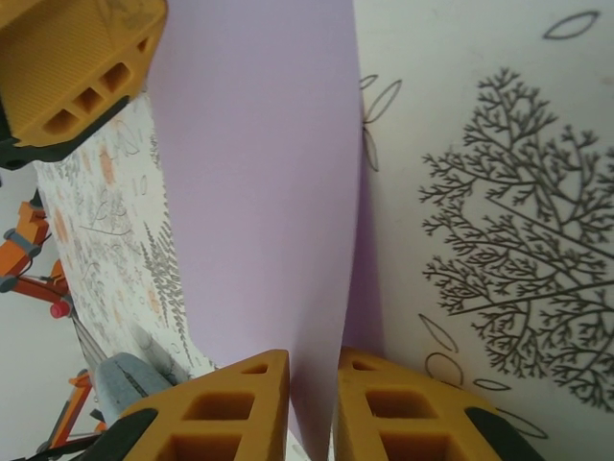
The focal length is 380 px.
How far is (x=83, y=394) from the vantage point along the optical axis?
1.965 ft

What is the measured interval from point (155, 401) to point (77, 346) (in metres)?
0.636

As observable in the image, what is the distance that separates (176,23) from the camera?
11.5cm

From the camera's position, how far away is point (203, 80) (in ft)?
0.369

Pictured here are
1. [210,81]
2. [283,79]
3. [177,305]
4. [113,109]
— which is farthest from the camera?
[177,305]

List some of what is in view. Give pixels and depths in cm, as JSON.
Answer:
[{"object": "table", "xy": [518, 268], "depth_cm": 6.0}]

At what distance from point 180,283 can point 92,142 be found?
114 millimetres

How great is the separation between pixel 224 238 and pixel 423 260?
7.6 cm

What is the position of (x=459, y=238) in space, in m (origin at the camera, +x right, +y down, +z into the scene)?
(0.026, 0.002, 0.066)

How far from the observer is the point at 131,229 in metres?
0.211

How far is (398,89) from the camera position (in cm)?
6.7

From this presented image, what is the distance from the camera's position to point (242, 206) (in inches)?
4.54

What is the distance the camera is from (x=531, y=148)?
0.054 metres

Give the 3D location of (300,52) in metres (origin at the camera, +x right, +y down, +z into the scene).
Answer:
(-0.002, -0.038, 0.081)

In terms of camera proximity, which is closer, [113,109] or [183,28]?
[183,28]

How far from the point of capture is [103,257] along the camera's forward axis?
288 millimetres

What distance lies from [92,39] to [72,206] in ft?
0.846

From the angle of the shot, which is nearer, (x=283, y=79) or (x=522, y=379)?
(x=522, y=379)
